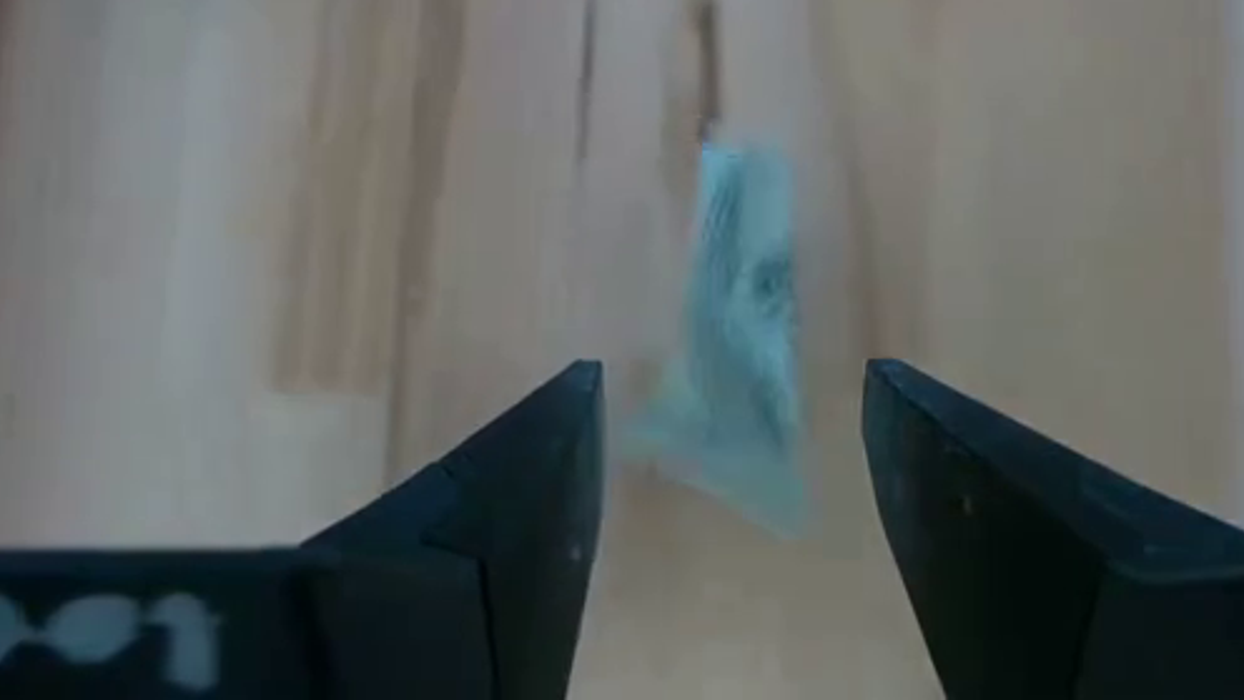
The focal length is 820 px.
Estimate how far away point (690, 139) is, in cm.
13.7
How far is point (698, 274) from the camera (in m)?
0.12
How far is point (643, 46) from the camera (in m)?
0.14
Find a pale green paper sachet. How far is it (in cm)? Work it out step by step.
Position in the image: (726, 362)
Opposite edges: (705, 144), (717, 497)
Size in pixels = √((717 − 705)² + (497 − 144)²) = 353 px
Real size ≈ 5.6 cm
Depth = focal length × real size / size in pixels = 820 × 5.6 / 353 = 13.0 cm
